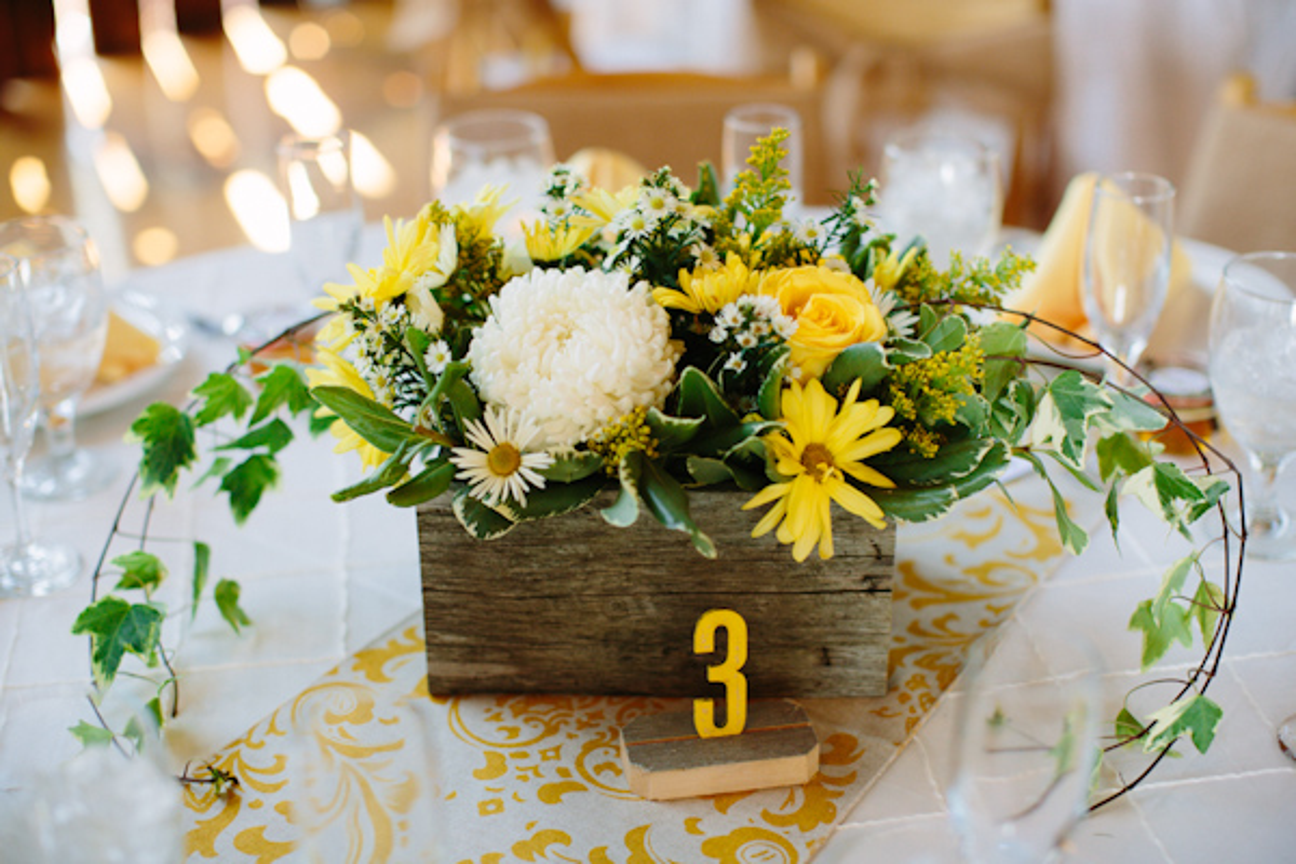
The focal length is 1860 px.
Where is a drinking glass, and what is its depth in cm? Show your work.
Position in the image: (1128, 262)
Edges: (1117, 383), (1135, 173)
Size in the image = √((1135 - 1117)² + (383 - 173)²) = 211 px
True size ≈ 16.4 cm
Distance = focal length · true size / size in the image = 1860 · 16.4 / 211 = 144.6 cm
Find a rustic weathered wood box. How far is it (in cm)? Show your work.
Position in the image: (653, 603)
Edges: (424, 603), (886, 608)
Size in the image = √((886 - 424)² + (608 - 603)²) = 462 px
True size ≈ 30.2 cm
Distance = focal length · true size / size in the image = 1860 · 30.2 / 462 = 121.6 cm
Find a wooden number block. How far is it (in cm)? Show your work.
Position in the image: (722, 757)
Edges: (623, 761), (817, 746)
Size in the image = √((817 - 623)² + (761 - 746)²) = 195 px
True size ≈ 12.2 cm
Distance = focal length · true size / size in the image = 1860 · 12.2 / 195 = 116.4 cm
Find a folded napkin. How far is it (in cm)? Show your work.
Position in the image: (1070, 264)
Edges: (1022, 309), (1137, 212)
Size in the image = √((1137 - 1022)² + (309 - 212)²) = 150 px
True size ≈ 13.2 cm
Distance = focal length · true size / size in the image = 1860 · 13.2 / 150 = 163.7 cm
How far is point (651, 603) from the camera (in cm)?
121.6
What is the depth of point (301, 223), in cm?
155.9
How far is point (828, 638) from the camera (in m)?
1.22
